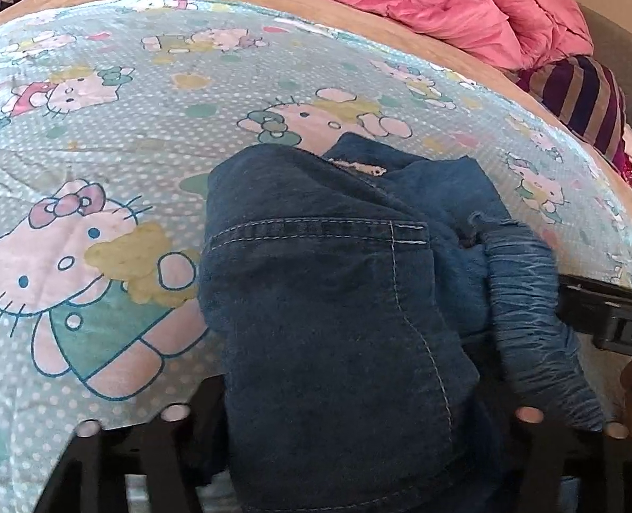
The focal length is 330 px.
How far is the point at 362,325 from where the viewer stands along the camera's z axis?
0.289ft

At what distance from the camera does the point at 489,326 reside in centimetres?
10.2

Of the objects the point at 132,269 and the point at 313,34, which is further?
the point at 313,34

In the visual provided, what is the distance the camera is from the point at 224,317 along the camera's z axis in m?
0.100

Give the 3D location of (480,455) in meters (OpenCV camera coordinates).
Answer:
(0.042, 0.053, 0.066)

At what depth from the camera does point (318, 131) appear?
0.702ft

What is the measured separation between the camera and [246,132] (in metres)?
0.193

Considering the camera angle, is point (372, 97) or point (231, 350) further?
point (372, 97)

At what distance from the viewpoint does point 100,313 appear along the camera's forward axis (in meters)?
0.106

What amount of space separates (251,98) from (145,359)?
192 millimetres

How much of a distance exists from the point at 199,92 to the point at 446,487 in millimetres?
262

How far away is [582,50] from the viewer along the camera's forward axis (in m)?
0.669

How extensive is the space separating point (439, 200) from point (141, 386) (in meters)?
0.162

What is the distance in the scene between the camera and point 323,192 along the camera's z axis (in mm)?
111

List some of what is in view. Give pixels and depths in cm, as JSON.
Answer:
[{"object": "bed", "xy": [91, 130], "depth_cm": 16.0}, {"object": "jeans", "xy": [334, 320], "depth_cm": 8.9}]

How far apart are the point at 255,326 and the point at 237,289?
15mm

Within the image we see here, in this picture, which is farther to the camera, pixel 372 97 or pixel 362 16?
pixel 362 16

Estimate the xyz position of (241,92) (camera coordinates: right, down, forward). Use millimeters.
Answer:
(-59, -125, 221)
